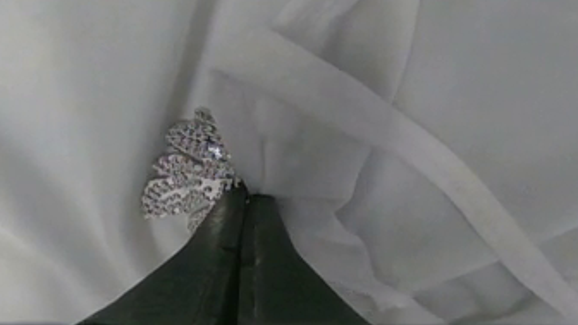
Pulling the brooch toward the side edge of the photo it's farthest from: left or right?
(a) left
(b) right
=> (b) right
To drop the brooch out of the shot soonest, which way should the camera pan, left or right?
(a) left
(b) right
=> (b) right
